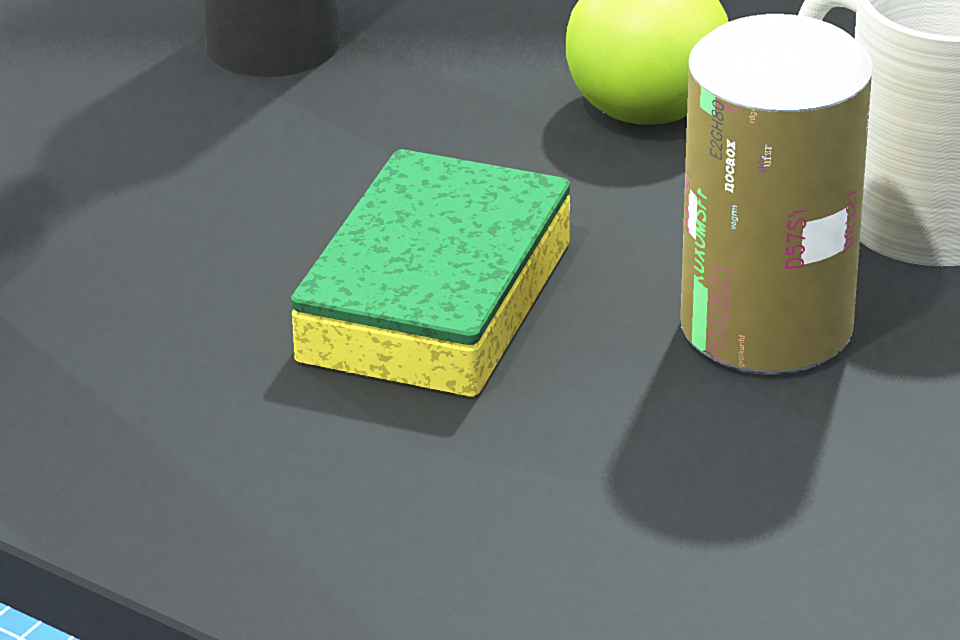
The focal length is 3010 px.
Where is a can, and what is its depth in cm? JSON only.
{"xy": [774, 192], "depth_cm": 108.2}
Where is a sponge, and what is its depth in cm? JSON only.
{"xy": [432, 272], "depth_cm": 113.7}
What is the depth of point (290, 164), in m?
1.260
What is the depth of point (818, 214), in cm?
109.1
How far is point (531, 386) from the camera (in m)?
1.128
